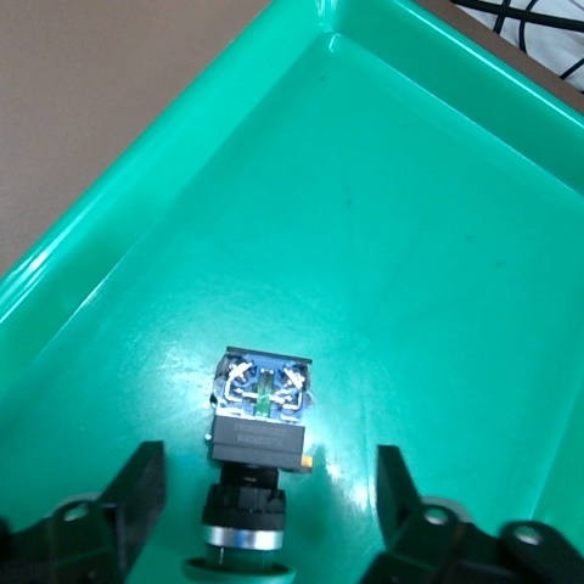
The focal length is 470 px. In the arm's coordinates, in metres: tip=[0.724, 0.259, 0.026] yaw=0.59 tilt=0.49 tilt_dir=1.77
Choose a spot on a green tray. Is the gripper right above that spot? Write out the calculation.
Green tray: pixel (363, 200)
Spot straight below the gripper: (273, 465)
Error right in the image ≈ 0.049 m
Error up in the image ≈ 0.125 m
Image right, in the arm's axes = (cos(yaw), sin(yaw)) = (cos(0.59), sin(0.59)) = (0.831, 0.556)
Image up, in the arm's axes = (-sin(yaw), cos(yaw)) = (-0.556, 0.831)
Move = error right × image right + error up × image up = 0.049 × (0.831, 0.556) + 0.125 × (-0.556, 0.831) = (-0.029, 0.131) m
Target = tip + move = (0.724, 0.259) + (-0.029, 0.131) = (0.695, 0.390) m
Distance to move = √((-0.029)² + 0.131²) = 0.134 m
Lined up (within 0.02 m)? 0.134 ≥ 0.02, so no
